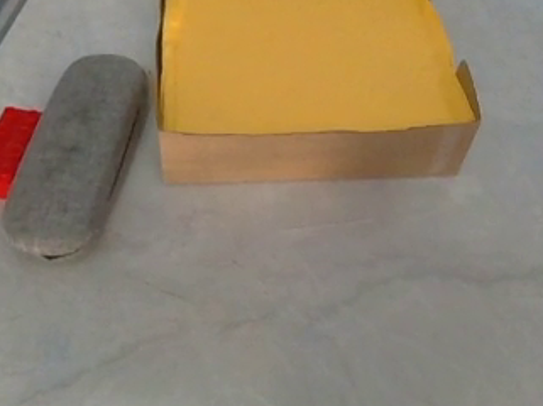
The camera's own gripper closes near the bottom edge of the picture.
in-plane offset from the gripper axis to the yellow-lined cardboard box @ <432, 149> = 0.13 m to the right, 0.13 m down
